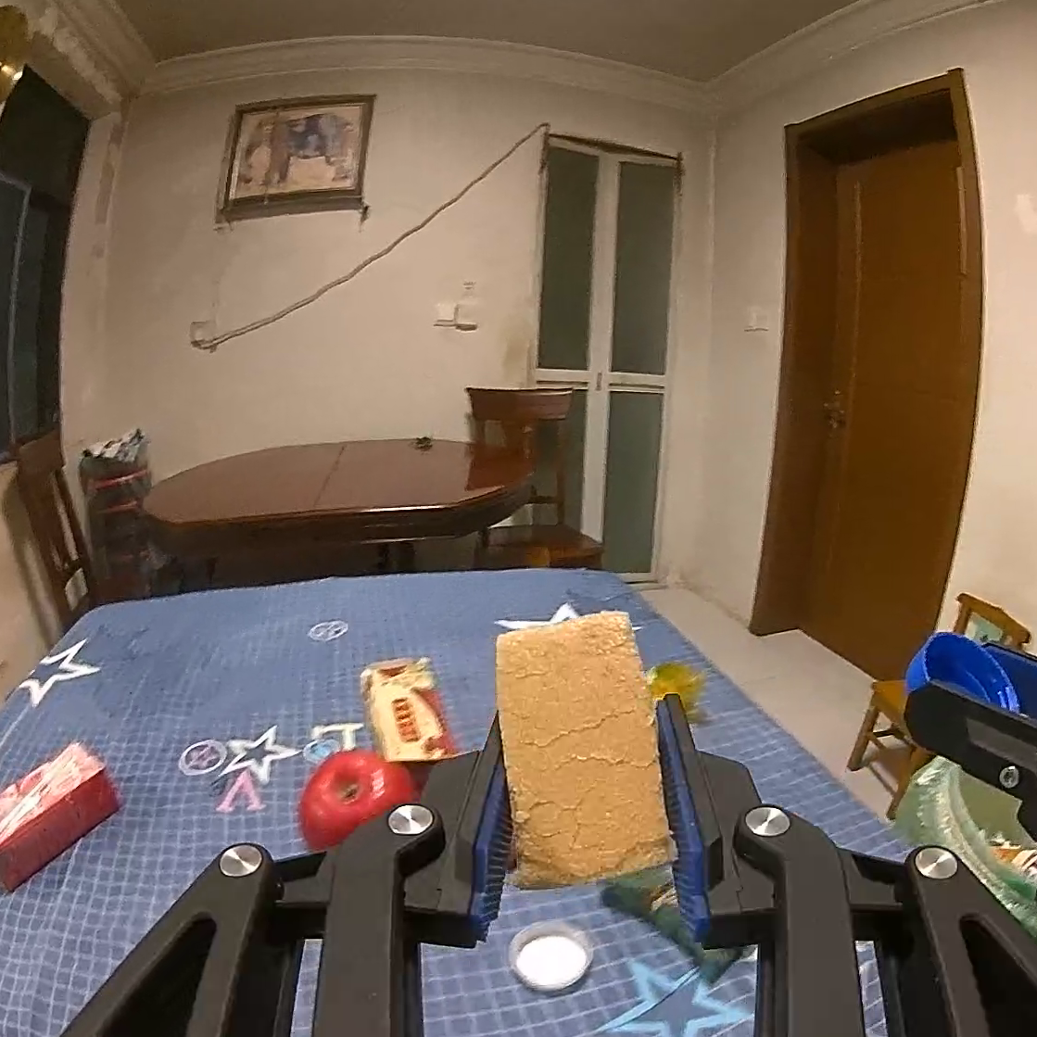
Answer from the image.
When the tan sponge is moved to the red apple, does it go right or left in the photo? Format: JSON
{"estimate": "left"}
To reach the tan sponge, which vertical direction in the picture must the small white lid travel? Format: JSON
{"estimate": "up"}
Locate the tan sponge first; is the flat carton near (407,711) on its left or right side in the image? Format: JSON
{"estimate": "left"}
